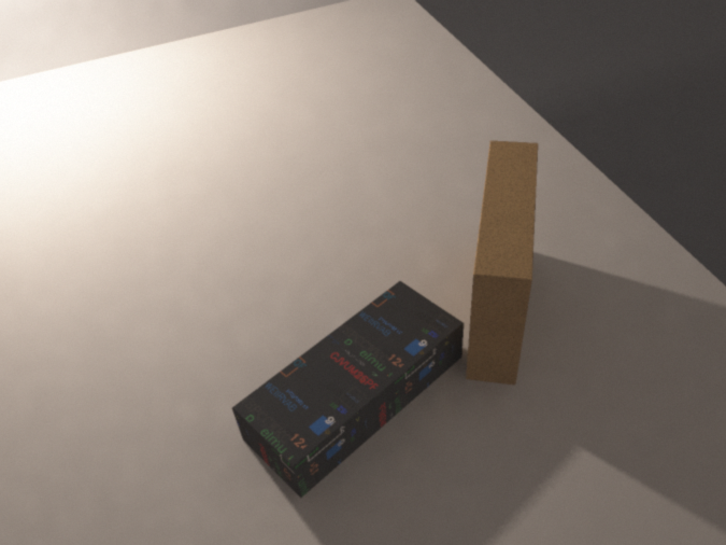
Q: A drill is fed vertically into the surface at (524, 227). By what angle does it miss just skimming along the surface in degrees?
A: 90
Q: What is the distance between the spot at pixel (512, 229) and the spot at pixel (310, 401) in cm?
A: 23.7
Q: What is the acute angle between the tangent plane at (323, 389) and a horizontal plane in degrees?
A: 0
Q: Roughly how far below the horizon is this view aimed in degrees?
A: 44
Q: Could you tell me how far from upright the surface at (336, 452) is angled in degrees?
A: 0
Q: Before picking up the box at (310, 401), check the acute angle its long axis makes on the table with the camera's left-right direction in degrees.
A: 44
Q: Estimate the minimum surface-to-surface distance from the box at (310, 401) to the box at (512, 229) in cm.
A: 0.6
